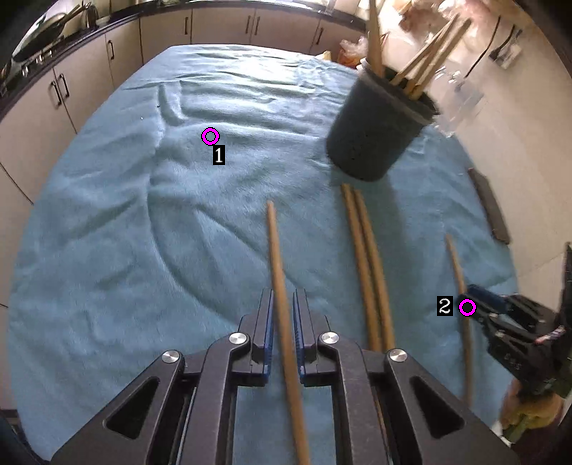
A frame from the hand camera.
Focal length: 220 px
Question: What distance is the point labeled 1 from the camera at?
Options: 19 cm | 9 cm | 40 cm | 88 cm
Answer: 19 cm

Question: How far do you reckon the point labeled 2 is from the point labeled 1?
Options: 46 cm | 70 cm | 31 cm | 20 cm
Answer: 31 cm

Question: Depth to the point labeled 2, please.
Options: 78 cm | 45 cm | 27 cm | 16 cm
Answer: 16 cm

